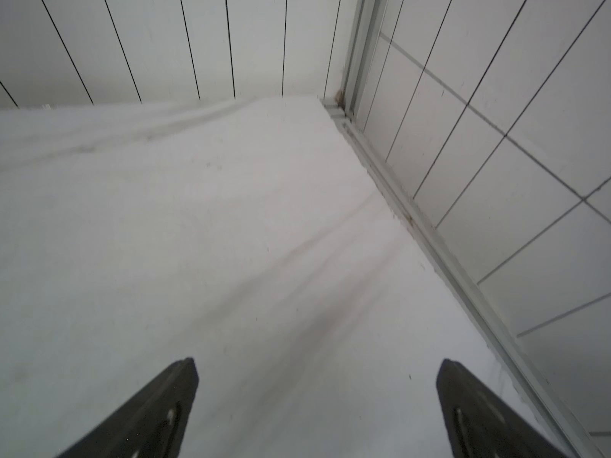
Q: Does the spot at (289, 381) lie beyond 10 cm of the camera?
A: Yes
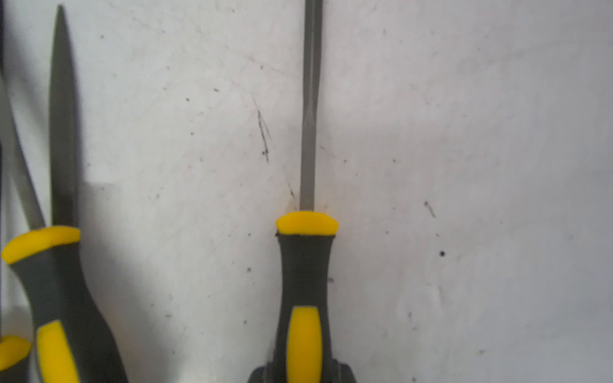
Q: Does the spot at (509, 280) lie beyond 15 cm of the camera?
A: No
